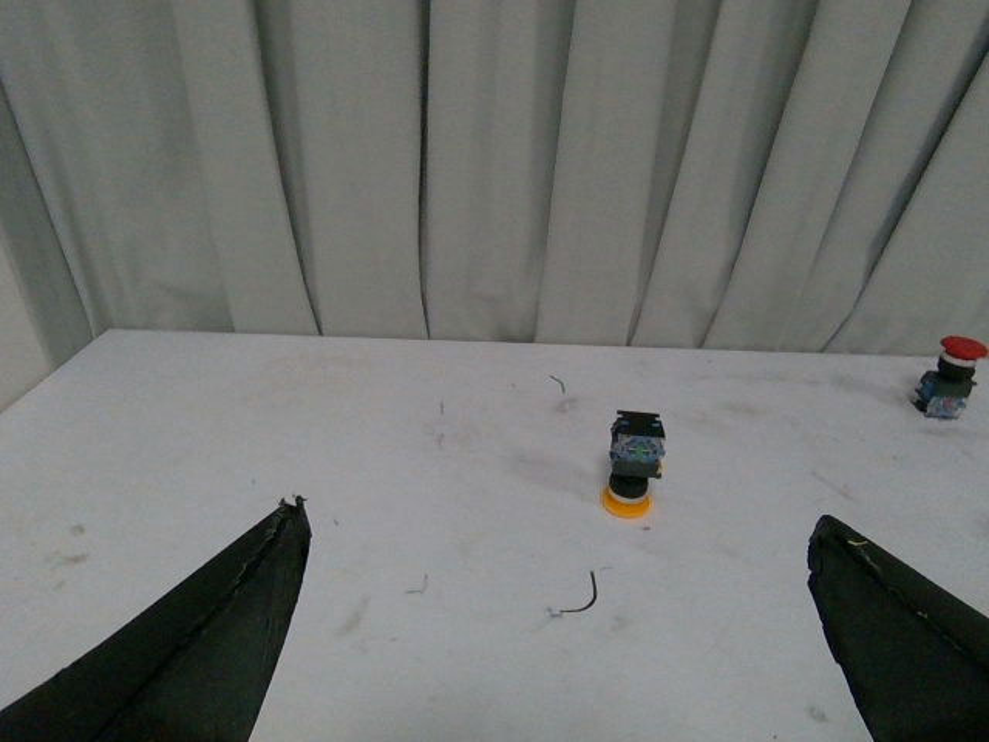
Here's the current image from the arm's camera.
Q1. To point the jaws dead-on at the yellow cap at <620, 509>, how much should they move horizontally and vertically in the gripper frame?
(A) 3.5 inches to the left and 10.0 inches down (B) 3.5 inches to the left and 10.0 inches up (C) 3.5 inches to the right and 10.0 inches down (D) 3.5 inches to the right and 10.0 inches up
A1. (C) 3.5 inches to the right and 10.0 inches down

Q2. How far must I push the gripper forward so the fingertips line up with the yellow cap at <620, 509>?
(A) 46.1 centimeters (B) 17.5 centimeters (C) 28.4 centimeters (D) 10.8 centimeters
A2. (C) 28.4 centimeters

